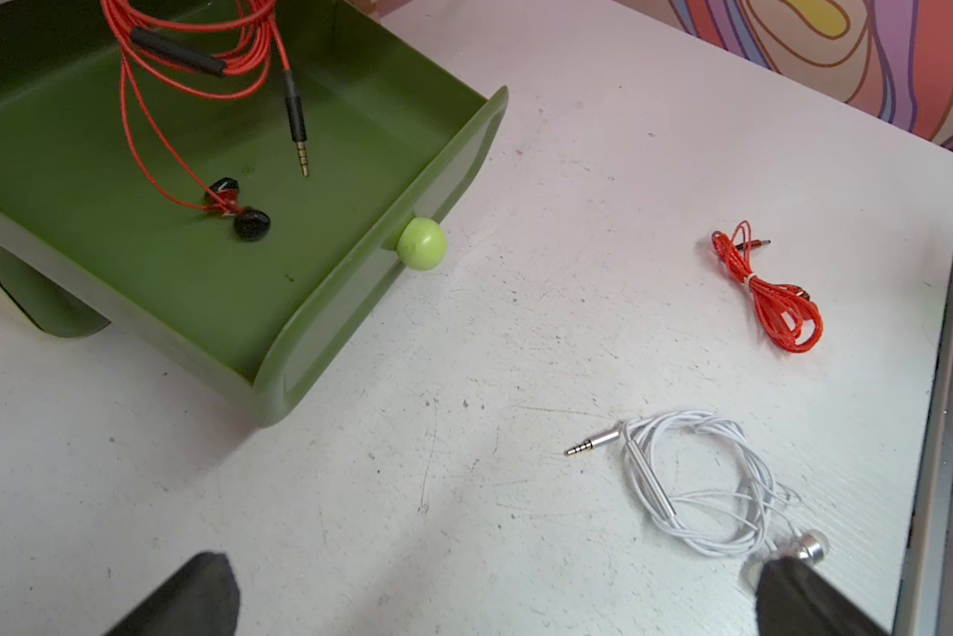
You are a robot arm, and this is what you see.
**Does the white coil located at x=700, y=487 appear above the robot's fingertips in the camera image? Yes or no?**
Yes.

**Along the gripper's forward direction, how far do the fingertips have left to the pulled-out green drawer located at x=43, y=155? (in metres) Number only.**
0.165

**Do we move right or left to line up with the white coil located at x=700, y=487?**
right

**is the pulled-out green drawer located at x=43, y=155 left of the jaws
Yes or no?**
Yes.

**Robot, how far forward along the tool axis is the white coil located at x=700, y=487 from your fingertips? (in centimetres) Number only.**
13.5

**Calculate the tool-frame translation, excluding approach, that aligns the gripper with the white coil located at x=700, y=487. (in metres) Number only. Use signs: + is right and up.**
(0.099, -0.119)

